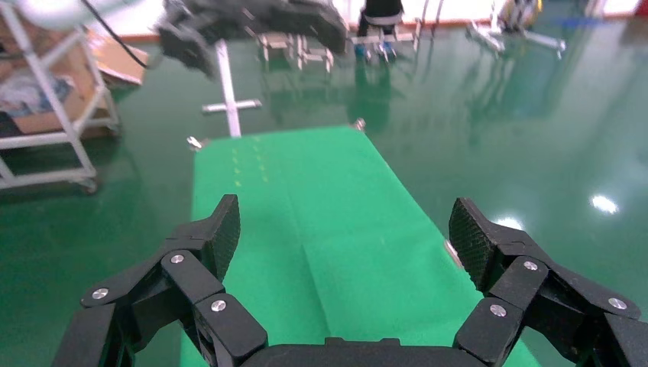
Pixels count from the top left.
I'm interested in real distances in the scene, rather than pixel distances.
distance from the point at [179, 121] to the point at [144, 177]:
67 centimeters
3D dist the point at [39, 113] to the point at [390, 90]:
250 centimeters
camera-nearest of the point at [390, 90] and the point at [50, 223]:
the point at [50, 223]
farthest of the point at [39, 113] and the point at [179, 121]:
the point at [179, 121]
estimated 3D distance, the point at [115, 255] to the point at [50, 223]:
49 centimeters
farther from lens, the point at [115, 255] or the point at [144, 177]:
the point at [144, 177]
